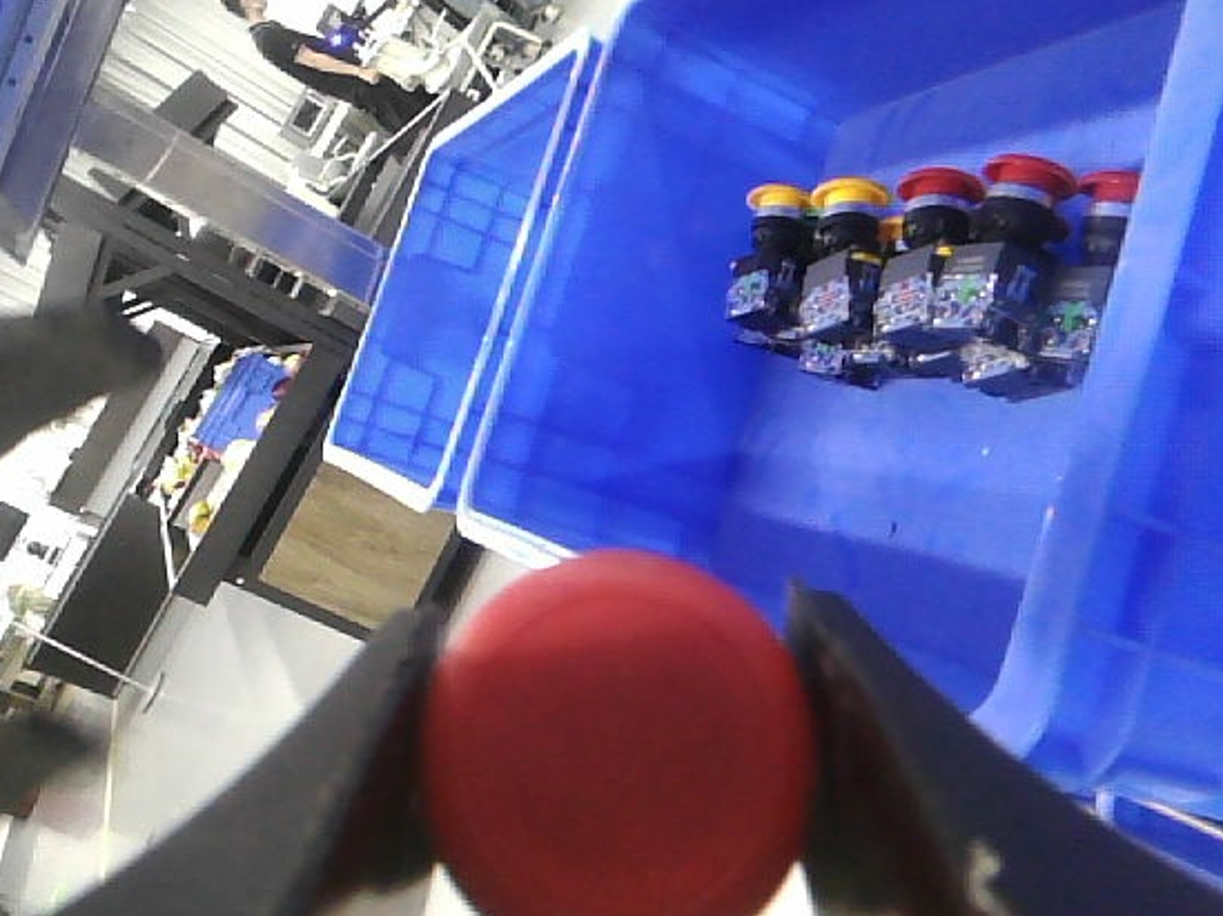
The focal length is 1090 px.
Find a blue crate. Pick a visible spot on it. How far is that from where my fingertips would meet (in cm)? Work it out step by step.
Where the fingertips would meet: pixel (622, 683), depth ~ 11.7 cm
Blue crate: pixel (439, 324), depth ~ 107.8 cm
Forward = object depth - fingertip depth = 107.8 - 11.7 = 96.1 cm
Right of the fingertips ~ -15.5 cm
Down from the fingertips ~ -8.9 cm
Total distance = sqrt(forward**2 + right**2 + down**2) = sqrt(96.1**2 + (-15.5)**2 + (-8.9)**2) = 97.7 cm
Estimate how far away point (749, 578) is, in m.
0.620
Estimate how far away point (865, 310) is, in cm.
52.7
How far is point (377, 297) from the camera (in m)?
1.064
